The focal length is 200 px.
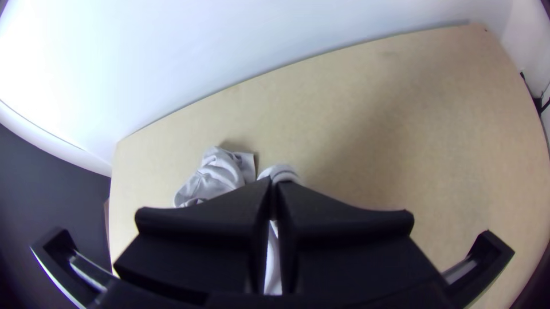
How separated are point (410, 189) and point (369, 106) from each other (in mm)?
131

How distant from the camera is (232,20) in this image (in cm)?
28.3

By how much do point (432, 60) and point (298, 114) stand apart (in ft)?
0.839

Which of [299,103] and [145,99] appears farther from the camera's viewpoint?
[145,99]

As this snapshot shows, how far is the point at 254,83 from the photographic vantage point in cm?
37.5

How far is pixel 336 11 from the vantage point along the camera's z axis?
0.906 feet

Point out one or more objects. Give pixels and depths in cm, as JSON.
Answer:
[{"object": "cloth", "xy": [216, 171], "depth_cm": 29.0}]

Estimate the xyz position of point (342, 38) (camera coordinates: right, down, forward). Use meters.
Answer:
(0.130, -0.177, 0.331)

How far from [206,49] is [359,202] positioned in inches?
13.93

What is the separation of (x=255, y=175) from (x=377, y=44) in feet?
1.010

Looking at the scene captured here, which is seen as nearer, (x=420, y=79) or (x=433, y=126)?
(x=433, y=126)

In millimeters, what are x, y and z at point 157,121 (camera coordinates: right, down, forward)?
(-344, -28, 509)

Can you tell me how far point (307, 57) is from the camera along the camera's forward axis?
14.74 inches

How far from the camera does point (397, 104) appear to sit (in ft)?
0.795

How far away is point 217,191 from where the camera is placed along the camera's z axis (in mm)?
278

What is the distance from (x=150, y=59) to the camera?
0.320 metres

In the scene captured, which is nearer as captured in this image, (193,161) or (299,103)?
(299,103)

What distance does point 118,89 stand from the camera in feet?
1.197
